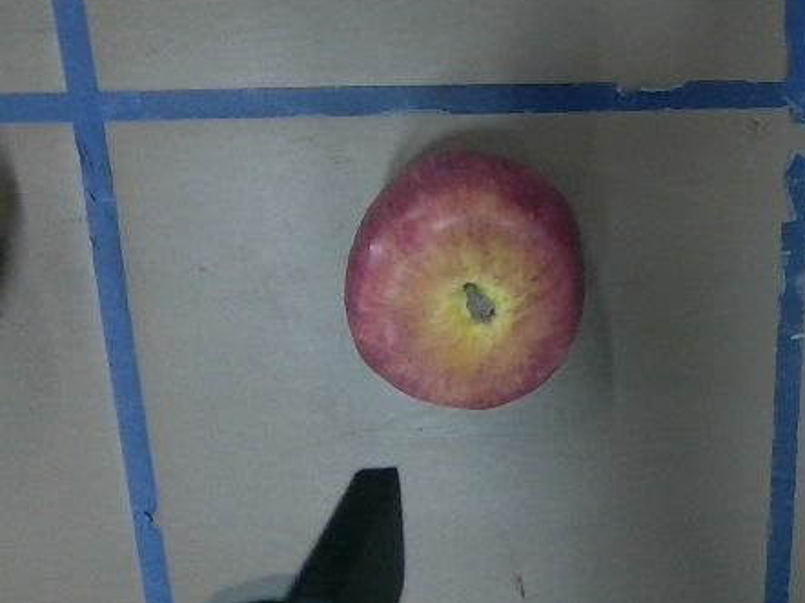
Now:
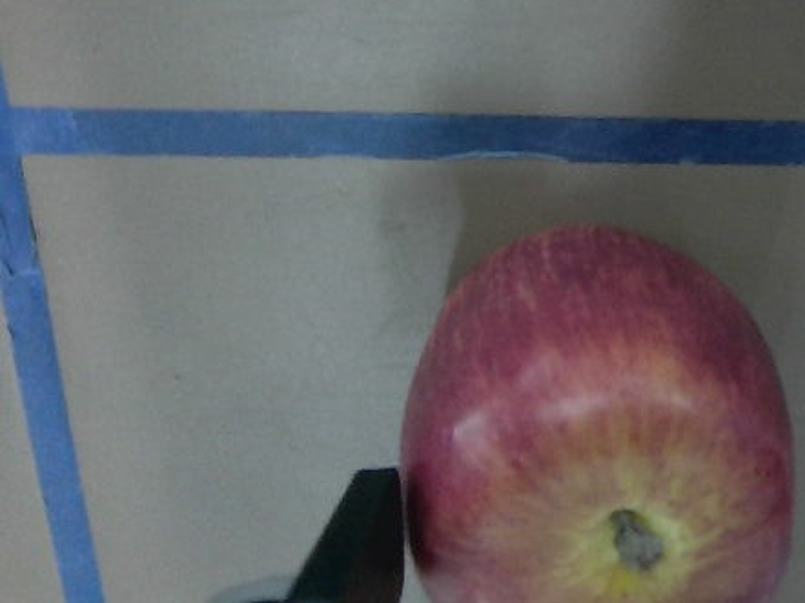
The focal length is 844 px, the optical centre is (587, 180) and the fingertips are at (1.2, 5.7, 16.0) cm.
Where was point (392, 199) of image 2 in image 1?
[342, 142]
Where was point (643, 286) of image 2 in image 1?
[485, 168]
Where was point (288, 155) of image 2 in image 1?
[274, 116]
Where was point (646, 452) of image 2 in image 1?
[477, 243]
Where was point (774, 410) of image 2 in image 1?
[560, 232]
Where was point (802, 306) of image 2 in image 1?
[607, 202]
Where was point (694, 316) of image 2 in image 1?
[514, 182]
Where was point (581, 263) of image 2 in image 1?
[451, 160]
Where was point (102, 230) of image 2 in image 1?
[154, 170]
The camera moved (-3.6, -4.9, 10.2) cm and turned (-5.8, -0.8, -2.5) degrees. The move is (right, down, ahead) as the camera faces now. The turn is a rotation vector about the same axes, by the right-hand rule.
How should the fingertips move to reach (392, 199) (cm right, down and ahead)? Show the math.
Match in image 1: (342, 142)
Lens distortion: small
With the camera's turn undone = (342, 142) rotated by (5.8, 0.8, 2.5) degrees = (356, 46)
Disparity in y = 46 - 199 = -153 px
Pixels from centre = 46 - 180 = -134 px
Depth = (focal length · move down - pixels from centre · move ahead) / disparity = (844 · (-4.9) - (-134) · 10.2) / (-153) = (-4135.6 - (-1366.8)) / (-153) = -2768.8 / (-153) = 18.1 cm
Right of the camera = (x - centre x) · depth / focal length = (392 - 587) · 18.1 / 844 = -4.2 cm
Down from the camera = (y - centre y) · depth / focal length = (199 - 180) · 18.1 / 844 = 0.4 cm
Offset = (right, down, depth) - fingertips = (-4.2, 0.4, 18.1) - (1.2, 5.7, 16.0) = (-5.4, -5.3, 2.1) cm
Between the fingers? no
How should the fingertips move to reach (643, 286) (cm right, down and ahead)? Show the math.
Match in image 1: (485, 168)
Lens distortion: small
With the camera's turn undone = (485, 168) rotated by (5.8, 0.8, 2.5) degrees = (499, 78)
Disparity in y = 78 - 286 = -208 px
Pixels from centre = 78 - 180 = -102 px
Depth = (focal length · move down - pixels from centre · move ahead) / disparity = (844 · (-4.9) - (-102) · 10.2) / (-208) = (-4135.6 - (-1040.4)) / (-208) = -3095.2 / (-208) = 14.9 cm
Right of the camera = (x - centre x) · depth / focal length = (643 - 587) · 14.9 / 844 = 1.0 cm
Down from the camera = (y - centre y) · depth / focal length = (286 - 180) · 14.9 / 844 = 1.9 cm
Offset = (right, down, depth) - fingertips = (1.0, 1.9, 14.9) - (1.2, 5.7, 16.0) = (-0.2, -3.8, -1.1) cm
Between the fingers? no
